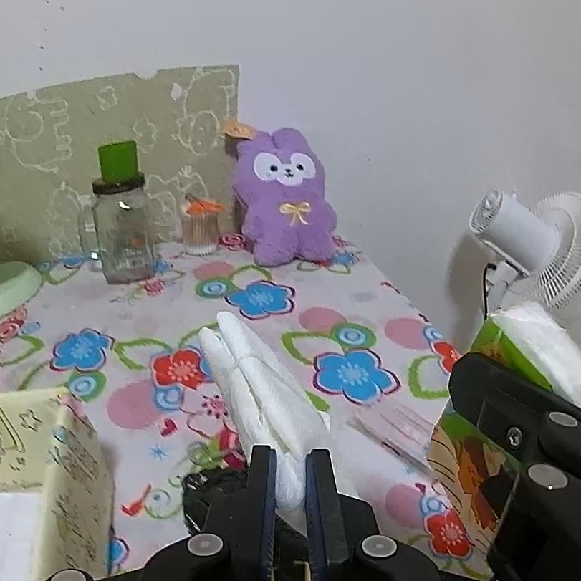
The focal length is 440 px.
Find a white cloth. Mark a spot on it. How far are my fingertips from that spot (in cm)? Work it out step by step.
Where the fingertips would meet: at (283, 460), depth ≈ 13.1 cm
White cloth: at (270, 408), depth ≈ 13.6 cm
Ahead = object depth - fingertip depth = 13.6 - 13.1 = 0.5 cm
Right of the fingertips ≈ -0.4 cm
Down from the fingertips ≈ -1.5 cm
Total distance = sqrt(ahead^2 + right^2 + down^2) = sqrt(0.5^2 + (-0.4)^2 + (-1.5)^2) = 1.6 cm
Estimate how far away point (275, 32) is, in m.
0.560
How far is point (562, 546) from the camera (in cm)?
4.8
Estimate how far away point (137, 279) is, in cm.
58.0
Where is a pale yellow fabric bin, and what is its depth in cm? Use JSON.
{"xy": [15, 440], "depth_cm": 25.4}
